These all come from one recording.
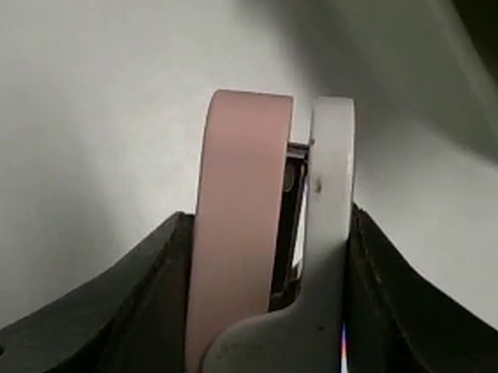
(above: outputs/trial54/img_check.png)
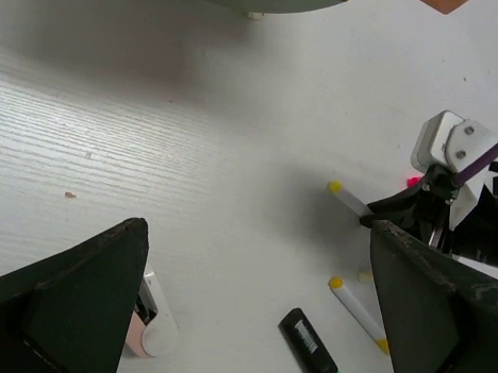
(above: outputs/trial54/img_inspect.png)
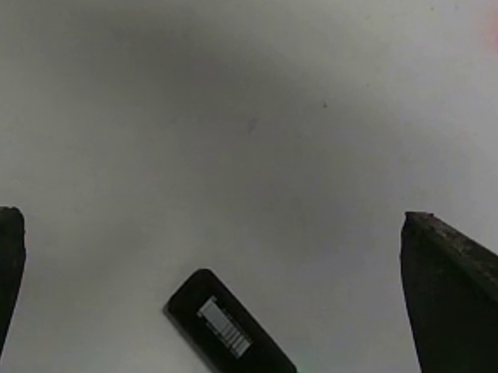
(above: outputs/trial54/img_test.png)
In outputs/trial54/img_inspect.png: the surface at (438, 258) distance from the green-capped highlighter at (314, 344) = 29.7 cm
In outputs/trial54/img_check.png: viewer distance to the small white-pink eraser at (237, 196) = 12.5 cm
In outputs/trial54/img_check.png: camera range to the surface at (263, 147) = 12.5 cm
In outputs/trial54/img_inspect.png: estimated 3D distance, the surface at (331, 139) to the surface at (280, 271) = 14.2 cm
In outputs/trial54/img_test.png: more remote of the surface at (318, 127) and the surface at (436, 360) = the surface at (318, 127)
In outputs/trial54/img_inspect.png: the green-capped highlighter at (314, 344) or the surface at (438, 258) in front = the surface at (438, 258)
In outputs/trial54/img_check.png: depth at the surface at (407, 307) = 9.3 cm
